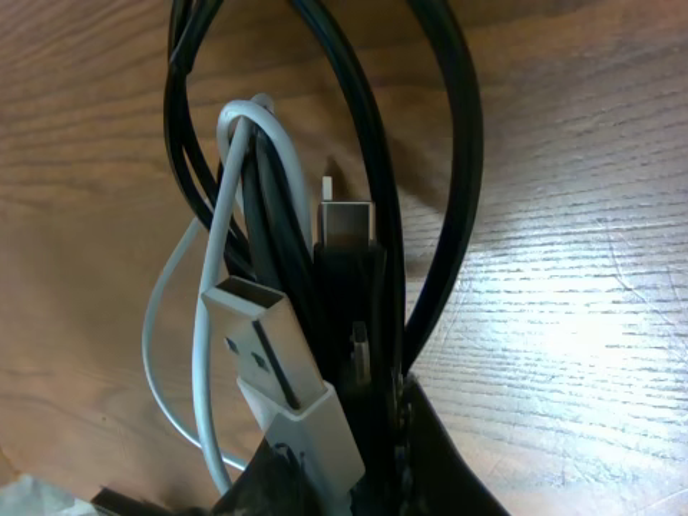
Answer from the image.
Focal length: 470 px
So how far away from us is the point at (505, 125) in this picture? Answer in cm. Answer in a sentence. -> The point at (505, 125) is at a depth of 17.3 cm.
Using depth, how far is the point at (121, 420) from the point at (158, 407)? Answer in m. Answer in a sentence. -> From the point at (121, 420) to the point at (158, 407) it is 0.093 m.
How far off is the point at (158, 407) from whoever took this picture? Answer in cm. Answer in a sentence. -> The camera sees the point at (158, 407) at a depth of 43.3 cm.
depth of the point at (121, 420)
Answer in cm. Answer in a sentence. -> The z-distance from the camera to the point at (121, 420) is 49.2 cm.
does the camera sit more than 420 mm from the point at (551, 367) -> no
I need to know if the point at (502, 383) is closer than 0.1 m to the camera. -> no
